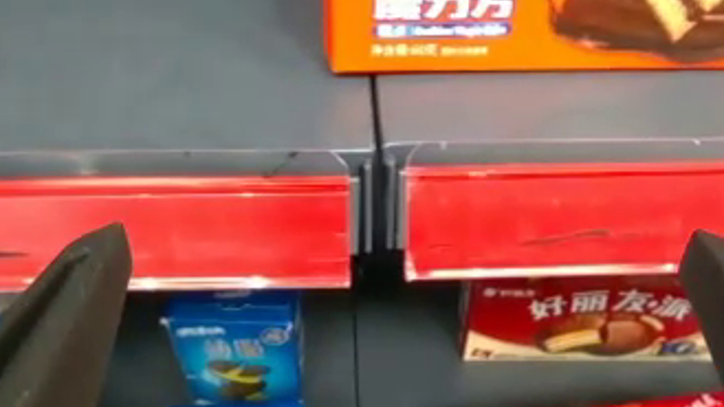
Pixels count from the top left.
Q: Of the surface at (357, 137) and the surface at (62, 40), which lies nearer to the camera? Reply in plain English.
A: Looks like the surface at (357, 137).
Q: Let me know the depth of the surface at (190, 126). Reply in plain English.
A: The surface at (190, 126) sits about 0.262 m away.
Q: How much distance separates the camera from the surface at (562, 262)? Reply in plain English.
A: Its depth is about 0.262 m.
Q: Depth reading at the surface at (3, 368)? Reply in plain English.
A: Estimated at 0.085 m.
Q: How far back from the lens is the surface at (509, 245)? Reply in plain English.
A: Around 0.260 m.
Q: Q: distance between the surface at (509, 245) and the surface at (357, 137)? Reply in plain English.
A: It comes to 0.067 m.
